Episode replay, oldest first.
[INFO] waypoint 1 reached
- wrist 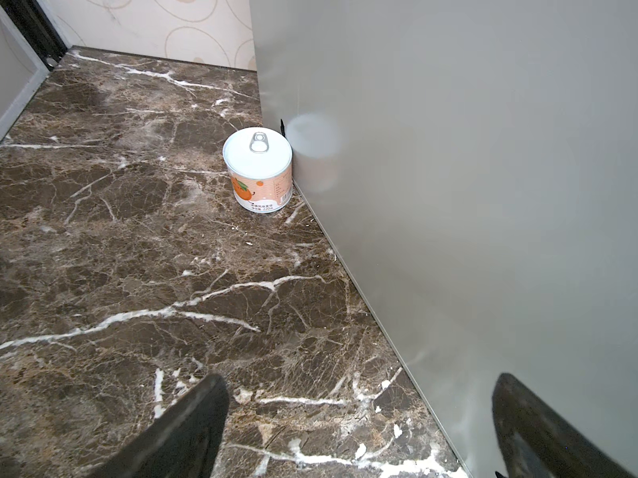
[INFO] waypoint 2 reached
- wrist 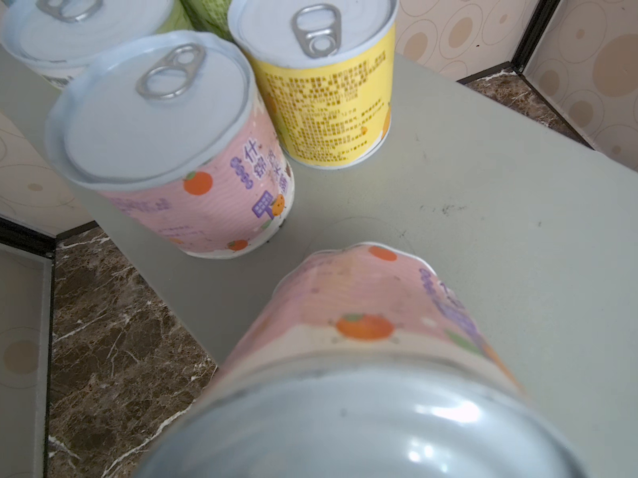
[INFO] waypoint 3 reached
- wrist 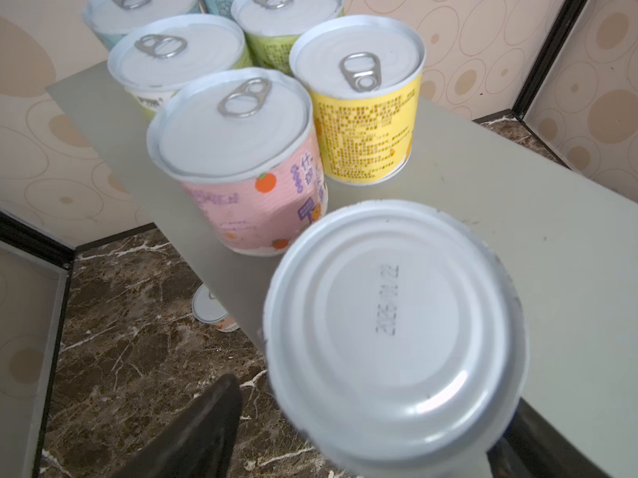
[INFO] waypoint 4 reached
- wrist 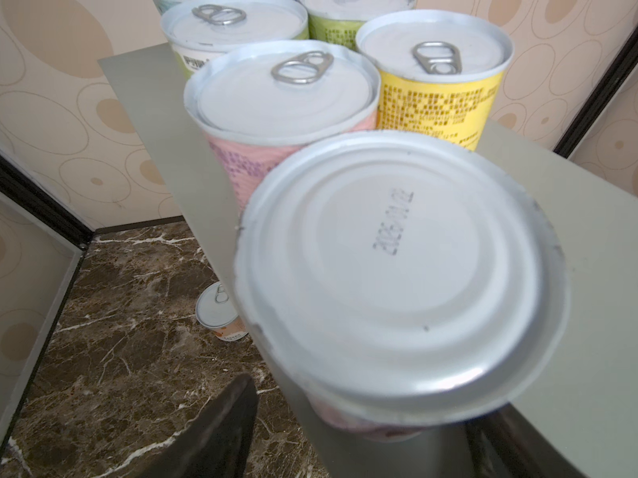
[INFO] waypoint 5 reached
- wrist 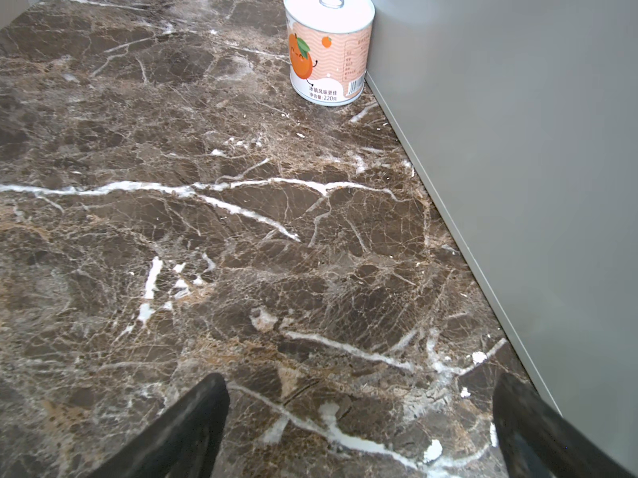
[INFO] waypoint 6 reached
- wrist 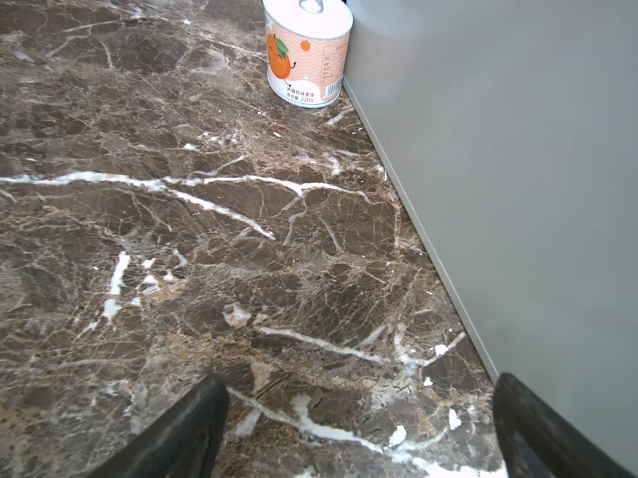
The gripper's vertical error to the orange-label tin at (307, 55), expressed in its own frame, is 117 millimeters up.
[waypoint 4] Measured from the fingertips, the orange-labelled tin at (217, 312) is 394 millimeters away.
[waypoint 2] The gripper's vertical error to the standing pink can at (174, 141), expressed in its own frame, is 75 millimeters up.
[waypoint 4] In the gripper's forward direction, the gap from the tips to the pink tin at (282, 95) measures 53 millimeters.
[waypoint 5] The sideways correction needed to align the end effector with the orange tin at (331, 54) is 19 millimeters left.
